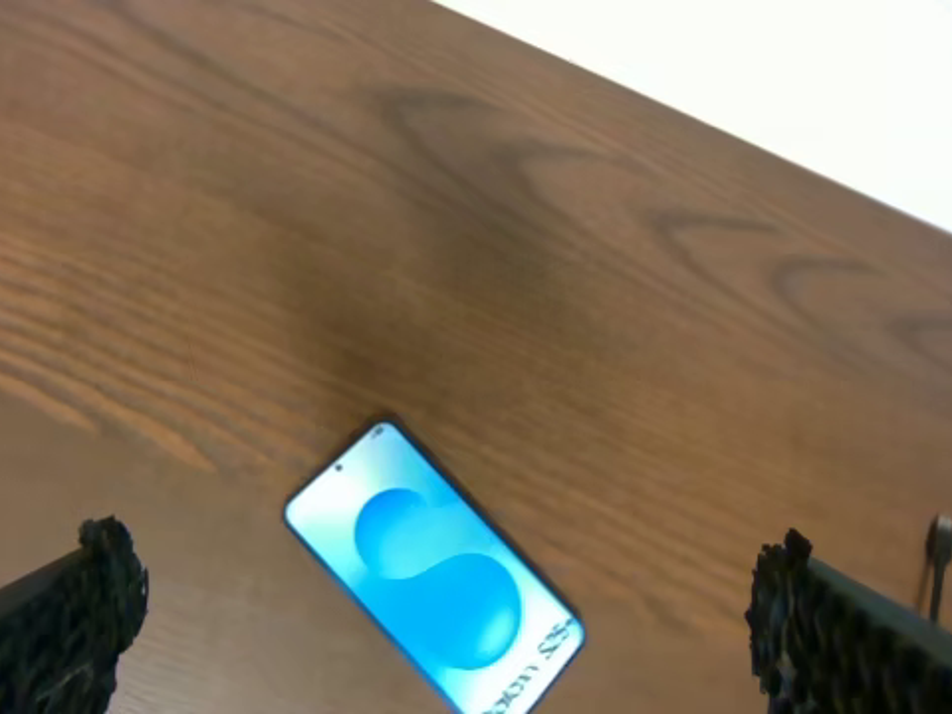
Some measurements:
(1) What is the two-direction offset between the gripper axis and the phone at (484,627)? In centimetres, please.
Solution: Right by 1.9 centimetres; down by 19.2 centimetres
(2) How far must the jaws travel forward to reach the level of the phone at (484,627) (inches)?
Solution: 6.3 inches
